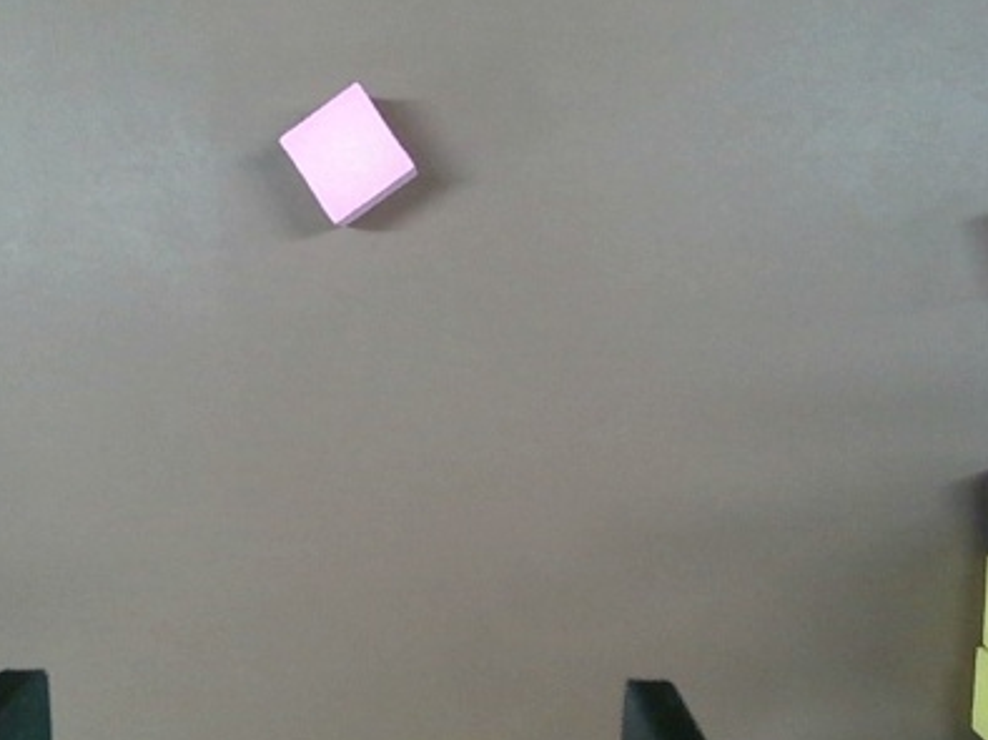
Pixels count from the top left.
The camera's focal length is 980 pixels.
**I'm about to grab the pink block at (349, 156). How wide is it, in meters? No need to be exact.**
0.06

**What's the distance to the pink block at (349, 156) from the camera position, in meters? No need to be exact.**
0.58

